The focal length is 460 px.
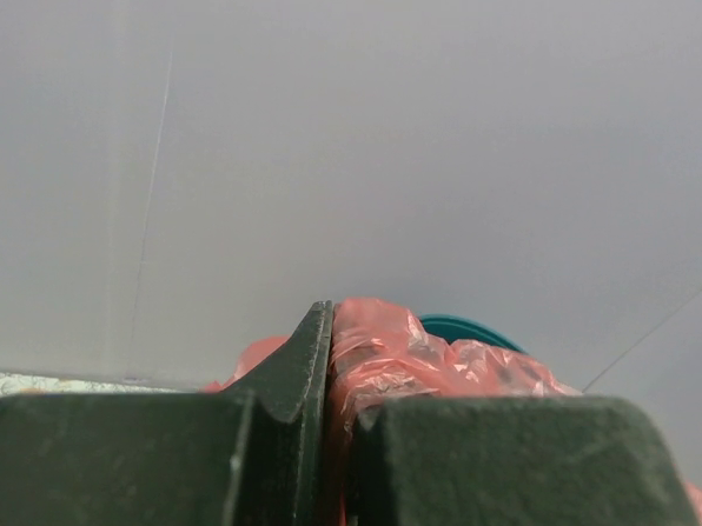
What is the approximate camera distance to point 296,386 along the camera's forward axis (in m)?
0.081

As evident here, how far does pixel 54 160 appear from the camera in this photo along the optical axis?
1.456ft

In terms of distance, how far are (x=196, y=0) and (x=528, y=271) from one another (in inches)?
20.42

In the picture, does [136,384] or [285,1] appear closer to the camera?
[285,1]

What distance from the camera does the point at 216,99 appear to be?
0.431 m

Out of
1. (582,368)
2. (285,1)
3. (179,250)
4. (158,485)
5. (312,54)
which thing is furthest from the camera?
(582,368)

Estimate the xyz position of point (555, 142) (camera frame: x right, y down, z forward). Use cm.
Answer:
(22.7, -13.4, 51.8)

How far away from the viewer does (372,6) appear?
400mm

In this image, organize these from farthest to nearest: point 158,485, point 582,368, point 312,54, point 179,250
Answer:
point 582,368 > point 179,250 > point 312,54 > point 158,485

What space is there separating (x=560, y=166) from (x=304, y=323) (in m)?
0.504

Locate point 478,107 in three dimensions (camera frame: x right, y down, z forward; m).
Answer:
(0.131, -0.160, 0.477)

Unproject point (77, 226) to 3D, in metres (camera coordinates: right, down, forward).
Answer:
(-0.302, -0.040, 0.495)

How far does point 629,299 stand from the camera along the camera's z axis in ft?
2.377

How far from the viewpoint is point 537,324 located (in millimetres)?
733

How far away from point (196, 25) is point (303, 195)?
19.8cm

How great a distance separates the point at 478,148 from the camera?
509mm

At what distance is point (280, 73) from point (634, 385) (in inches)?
29.70

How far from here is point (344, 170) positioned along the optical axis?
0.503 m

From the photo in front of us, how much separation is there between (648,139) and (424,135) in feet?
0.866

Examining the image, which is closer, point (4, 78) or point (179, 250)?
point (4, 78)

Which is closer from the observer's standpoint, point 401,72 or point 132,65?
point 132,65

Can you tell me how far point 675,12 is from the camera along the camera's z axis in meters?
0.440

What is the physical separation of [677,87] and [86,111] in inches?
23.54
